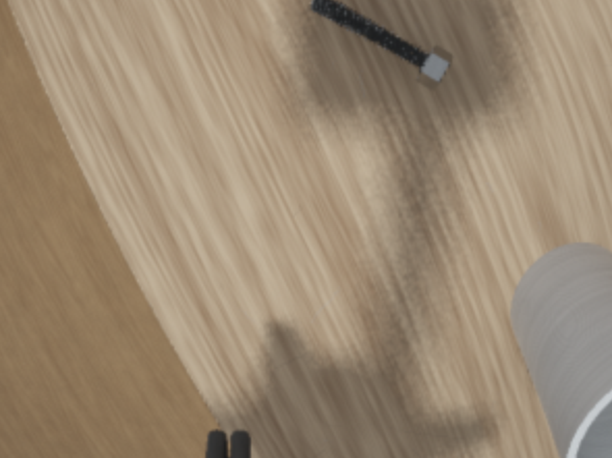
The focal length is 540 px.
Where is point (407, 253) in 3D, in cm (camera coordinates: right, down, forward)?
(4.8, 1.2, 25.0)

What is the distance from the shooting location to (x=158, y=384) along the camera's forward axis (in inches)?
48.70

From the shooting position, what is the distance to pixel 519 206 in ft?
0.772

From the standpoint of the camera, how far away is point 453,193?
0.239 metres

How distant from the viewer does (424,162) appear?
237mm

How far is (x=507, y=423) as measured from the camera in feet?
0.883

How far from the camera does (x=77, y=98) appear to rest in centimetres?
25.4

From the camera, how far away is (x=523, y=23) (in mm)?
211

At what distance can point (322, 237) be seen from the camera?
0.835ft

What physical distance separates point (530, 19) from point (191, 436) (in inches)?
50.52

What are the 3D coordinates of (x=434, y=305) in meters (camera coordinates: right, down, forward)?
(0.063, 0.038, 0.256)
